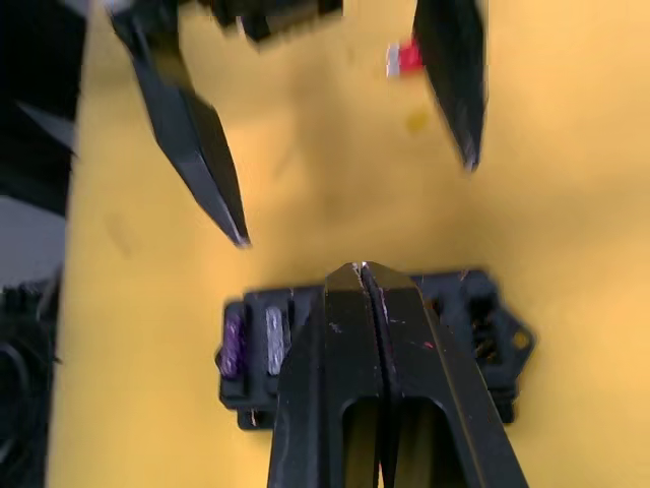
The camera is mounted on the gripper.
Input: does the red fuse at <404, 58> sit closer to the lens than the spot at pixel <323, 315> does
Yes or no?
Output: No.
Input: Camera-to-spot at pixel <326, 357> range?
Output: Approximately 0.062 m.
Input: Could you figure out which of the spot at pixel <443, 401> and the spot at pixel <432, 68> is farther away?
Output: The spot at pixel <432, 68>.
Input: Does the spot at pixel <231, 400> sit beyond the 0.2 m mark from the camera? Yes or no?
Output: No.
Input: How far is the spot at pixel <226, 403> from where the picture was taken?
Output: Approximately 0.144 m.
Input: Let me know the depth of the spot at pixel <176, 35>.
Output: Approximately 0.136 m.
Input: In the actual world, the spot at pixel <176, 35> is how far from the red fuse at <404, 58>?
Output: Approximately 0.099 m.
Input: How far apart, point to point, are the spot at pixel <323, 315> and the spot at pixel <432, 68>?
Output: Approximately 0.102 m.
